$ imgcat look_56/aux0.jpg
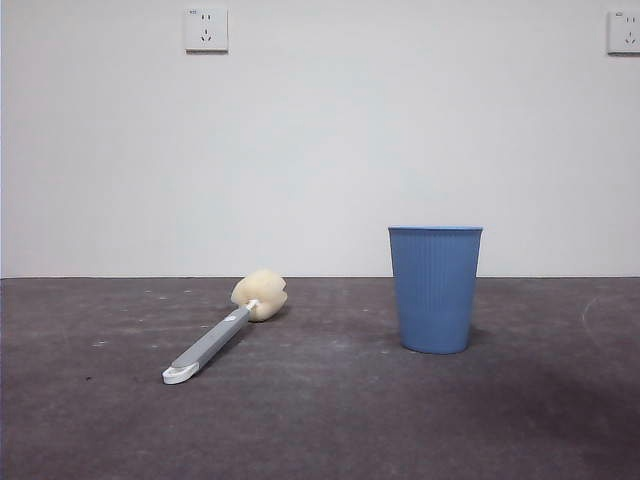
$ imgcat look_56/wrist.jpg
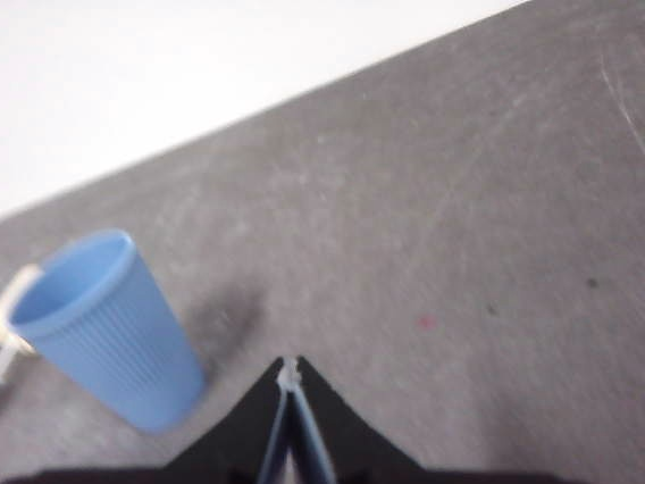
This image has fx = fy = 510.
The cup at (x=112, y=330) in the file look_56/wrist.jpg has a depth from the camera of 27.6 cm.
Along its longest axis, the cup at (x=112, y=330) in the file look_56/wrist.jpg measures 12.7 cm.
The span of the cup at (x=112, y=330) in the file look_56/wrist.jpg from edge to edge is 7.0 cm.
